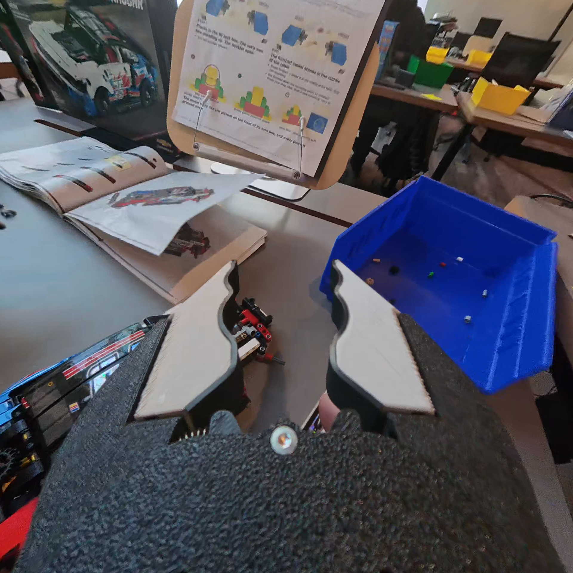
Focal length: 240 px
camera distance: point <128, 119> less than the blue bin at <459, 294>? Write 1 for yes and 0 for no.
0
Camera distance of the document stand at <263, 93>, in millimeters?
405 millimeters
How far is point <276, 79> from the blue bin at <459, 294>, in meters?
0.458 meters
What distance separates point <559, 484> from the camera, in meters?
0.233 meters
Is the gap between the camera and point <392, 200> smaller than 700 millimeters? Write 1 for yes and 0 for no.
1
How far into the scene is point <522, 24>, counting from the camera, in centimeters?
368.9 centimeters
